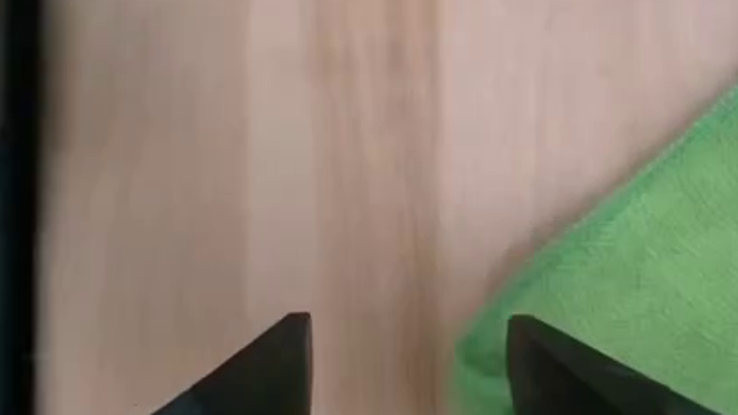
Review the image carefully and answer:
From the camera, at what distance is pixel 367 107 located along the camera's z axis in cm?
14.3

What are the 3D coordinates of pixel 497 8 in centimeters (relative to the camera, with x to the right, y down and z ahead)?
(3.1, -4.8, 14.4)

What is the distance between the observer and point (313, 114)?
0.468ft

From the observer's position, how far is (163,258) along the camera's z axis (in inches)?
5.52

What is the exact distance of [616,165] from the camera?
0.142 metres

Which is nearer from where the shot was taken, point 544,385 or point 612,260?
point 544,385

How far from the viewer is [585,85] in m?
0.143

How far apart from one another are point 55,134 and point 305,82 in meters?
0.062

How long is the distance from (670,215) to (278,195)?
94 mm

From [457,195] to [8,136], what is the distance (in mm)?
105

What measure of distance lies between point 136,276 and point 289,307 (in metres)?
0.037

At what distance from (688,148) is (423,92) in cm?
6.5

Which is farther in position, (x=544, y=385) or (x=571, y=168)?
(x=571, y=168)

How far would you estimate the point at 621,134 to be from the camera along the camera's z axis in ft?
0.466

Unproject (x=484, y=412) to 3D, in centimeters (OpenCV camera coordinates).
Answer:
(2.7, 4.8, 13.6)

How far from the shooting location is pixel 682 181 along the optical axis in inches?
5.57

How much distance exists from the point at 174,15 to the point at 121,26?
0.013m

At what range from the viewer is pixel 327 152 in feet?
0.466

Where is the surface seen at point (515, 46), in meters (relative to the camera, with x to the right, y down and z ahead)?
(0.035, -0.039, 0.144)

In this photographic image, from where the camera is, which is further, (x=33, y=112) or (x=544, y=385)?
(x=33, y=112)

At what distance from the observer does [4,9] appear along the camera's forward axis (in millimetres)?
133
